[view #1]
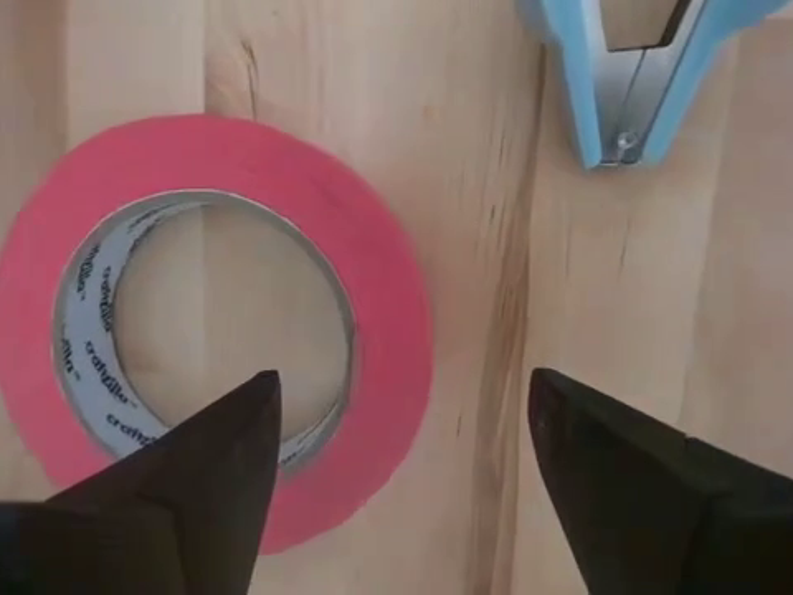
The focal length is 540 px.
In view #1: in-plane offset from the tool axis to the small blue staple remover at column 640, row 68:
Right by 0.053 meters / up by 0.063 meters.
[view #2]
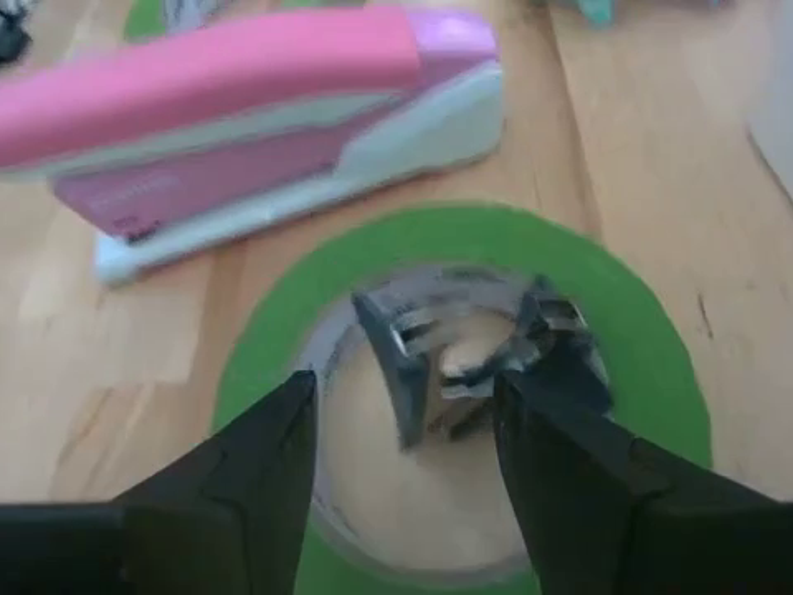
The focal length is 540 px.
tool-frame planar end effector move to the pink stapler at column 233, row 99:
Left by 0.048 meters / up by 0.056 meters.
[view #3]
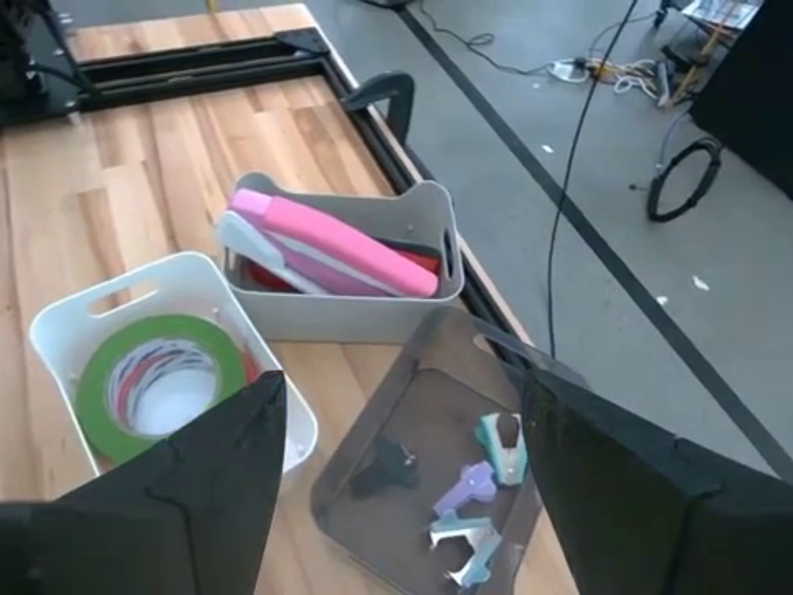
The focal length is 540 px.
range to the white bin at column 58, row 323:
0.389 meters.
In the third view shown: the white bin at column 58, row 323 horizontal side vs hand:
Left.
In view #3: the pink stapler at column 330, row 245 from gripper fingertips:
0.317 meters.
